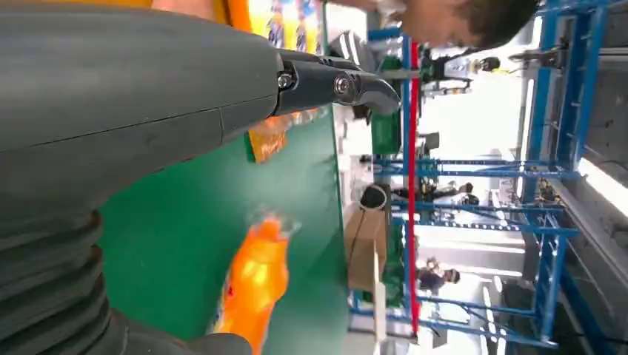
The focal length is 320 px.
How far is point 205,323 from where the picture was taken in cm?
44.5
